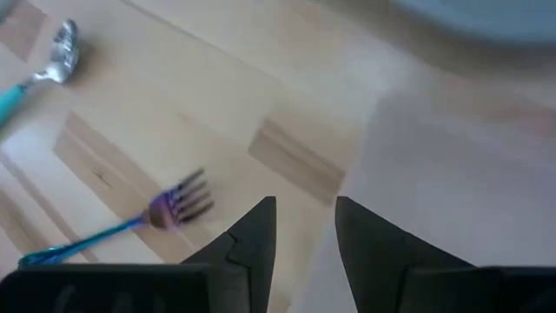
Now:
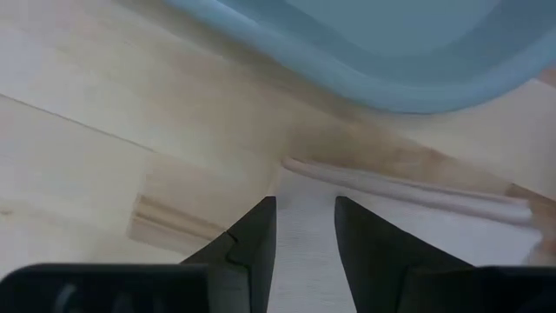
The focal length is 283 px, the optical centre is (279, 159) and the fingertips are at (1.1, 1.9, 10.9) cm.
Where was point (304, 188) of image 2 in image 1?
[394, 129]
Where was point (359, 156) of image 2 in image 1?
[455, 103]
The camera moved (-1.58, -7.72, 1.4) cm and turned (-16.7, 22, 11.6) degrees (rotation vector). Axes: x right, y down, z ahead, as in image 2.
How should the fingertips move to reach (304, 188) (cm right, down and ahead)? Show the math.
Same point in image 1: (394, 129)
Lens distortion: small
Without the rotation = (394, 129) rotated by (16.7, -22, -11.6) degrees = (267, 33)
Shift in y = 33 - 188 = -155 px
Pixels from centre = 33 - 159 = -126 px
Depth = (focal length × move down - pixels from centre × move ahead) / shift = (283 × (-7.72) - (-126) × 1.4) / (-155) = (-2184.76 - (-176.4)) / (-155) = -2008.36 / (-155) = 13.0 cm
Right of the camera = (x - centre x) × depth / focal length = (304 - 279) × 13.0 / 283 = 1.1 cm
Down from the camera = (y - centre y) × depth / focal length = (188 - 159) × 13.0 / 283 = 1.3 cm
Offset = (right, down, depth) - fingertips = (1.1, 1.3, 13.0) - (1.1, 1.9, 10.9) = (0.0, -0.6, 2.1) cm
Would closing now pinch that exact spot? no
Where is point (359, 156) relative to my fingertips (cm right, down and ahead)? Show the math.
Same point in image 1: (455, 103)
Lens distortion: small
Without the rotation = (455, 103) rotated by (16.7, -22, -11.6) degrees = (318, 0)
Shift in y = 0 - 156 = -156 px
Pixels from centre = 0 - 159 = -159 px
Depth = (focal length × move down - pixels from centre × move ahead) / shift = (283 × (-7.72) - (-159) × 1.4) / (-156) = (-2184.76 - (-222.6)) / (-156) = -1962.16 / (-156) = 12.6 cm
Right of the camera = (x - centre x) × depth / focal length = (359 - 279) × 12.6 / 283 = 3.6 cm
Down from the camera = (y - centre y) × depth / focal length = (156 - 159) × 12.6 / 283 = -0.1 cm
Offset = (right, down, depth) - fingertips = (3.6, -0.1, 12.6) - (1.1, 1.9, 10.9) = (2.5, -2.0, 1.7) cm
Would closing now pinch that exact spot? no
